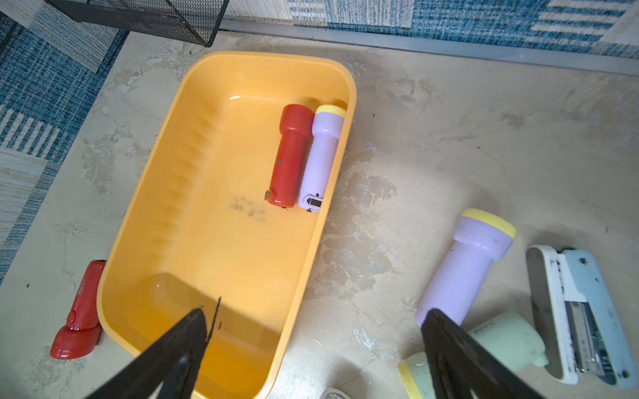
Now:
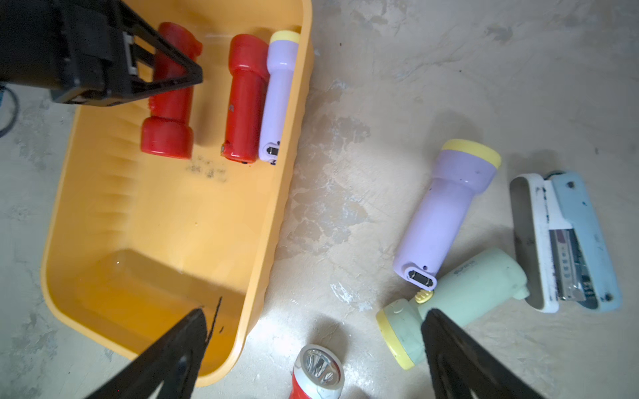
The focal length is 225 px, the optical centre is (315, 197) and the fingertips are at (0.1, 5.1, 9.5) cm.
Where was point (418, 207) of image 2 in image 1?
[440, 265]
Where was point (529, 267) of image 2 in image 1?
[547, 335]
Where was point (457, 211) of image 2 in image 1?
[477, 273]
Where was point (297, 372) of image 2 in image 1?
out of view
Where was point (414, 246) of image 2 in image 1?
[436, 301]
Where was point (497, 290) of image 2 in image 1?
[516, 355]
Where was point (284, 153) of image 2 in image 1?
[325, 207]
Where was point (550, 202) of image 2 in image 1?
[565, 275]
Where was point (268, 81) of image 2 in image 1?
[311, 142]
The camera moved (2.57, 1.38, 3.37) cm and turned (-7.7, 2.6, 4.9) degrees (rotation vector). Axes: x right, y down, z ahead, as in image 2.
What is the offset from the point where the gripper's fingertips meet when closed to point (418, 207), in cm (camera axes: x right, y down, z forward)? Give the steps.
Same point in image 1: (440, 265)
Lens distortion: small, but non-square pixels can throw off triangulation
Estimated depth ≈ 21.0 cm
Right of the camera = (x − centre x) × depth / focal length = (418 − 315) × 21.0 / 225 = 9.6 cm
Down from the camera = (y − centre y) × depth / focal length = (207 − 197) × 21.0 / 225 = 0.9 cm
From the fingertips = (right, down, depth) − fingertips = (9.6, 0.9, 21.0) − (0.1, 5.1, 9.5) = (9.5, -4.2, 11.5) cm
If I closed now, would that point be between the fingertips? no
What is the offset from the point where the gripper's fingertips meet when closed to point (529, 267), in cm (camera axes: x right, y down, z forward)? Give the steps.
Same point in image 1: (547, 335)
Lens distortion: small
Corrected for the turn = (547, 335) rotated by (7.7, -2.6, -4.9) degrees = (522, 274)
Shift in x = 522 − 529 = -7 px, too small to triangulate
Estimated depth ≈ 18.8 cm
Right of the camera ≈ 18.0 cm
Down from the camera ≈ 5.5 cm
From the fingertips = (right, down, depth) − fingertips = (18.0, 5.5, 18.8) − (0.1, 5.1, 9.5) = (17.9, 0.4, 9.3) cm
If I closed now, would that point be between the fingertips? no
